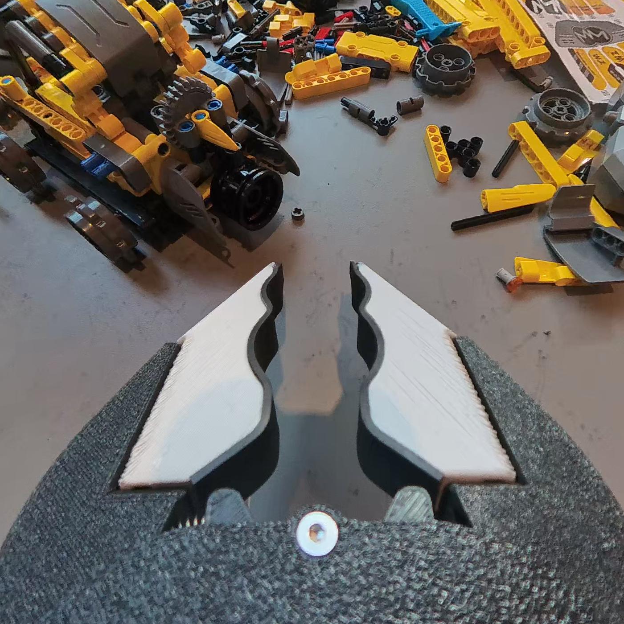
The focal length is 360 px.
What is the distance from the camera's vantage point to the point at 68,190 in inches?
8.66

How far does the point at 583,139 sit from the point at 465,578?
25.9 cm

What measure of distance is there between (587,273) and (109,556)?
20.5cm

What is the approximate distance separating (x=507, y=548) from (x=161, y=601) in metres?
0.047

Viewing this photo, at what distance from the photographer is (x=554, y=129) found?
8.19 inches

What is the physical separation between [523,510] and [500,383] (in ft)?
0.097

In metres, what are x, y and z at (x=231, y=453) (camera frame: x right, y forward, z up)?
(-0.015, 0.067, -0.026)

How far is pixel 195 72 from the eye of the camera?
168 millimetres

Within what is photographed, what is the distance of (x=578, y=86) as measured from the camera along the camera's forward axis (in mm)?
238

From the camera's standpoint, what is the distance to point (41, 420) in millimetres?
165

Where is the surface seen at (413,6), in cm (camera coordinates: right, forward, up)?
(7.7, 26.6, 23.3)

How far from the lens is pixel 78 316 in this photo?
18.5 centimetres

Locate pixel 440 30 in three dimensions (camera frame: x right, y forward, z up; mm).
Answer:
(89, 242, 196)

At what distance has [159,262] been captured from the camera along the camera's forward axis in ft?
0.643

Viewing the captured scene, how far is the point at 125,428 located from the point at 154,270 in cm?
13.9

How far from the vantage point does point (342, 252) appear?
193 millimetres

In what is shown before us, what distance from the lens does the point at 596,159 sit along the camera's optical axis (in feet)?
0.634
